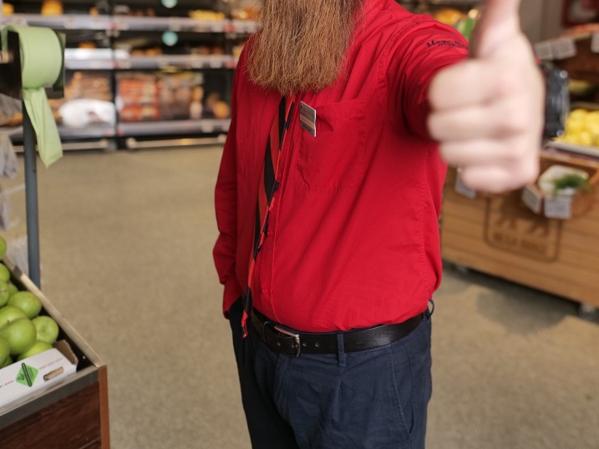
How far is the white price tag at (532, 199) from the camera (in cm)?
319.3
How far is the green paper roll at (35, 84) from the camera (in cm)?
174.4
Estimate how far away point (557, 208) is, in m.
3.11
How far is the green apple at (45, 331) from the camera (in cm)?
150.0
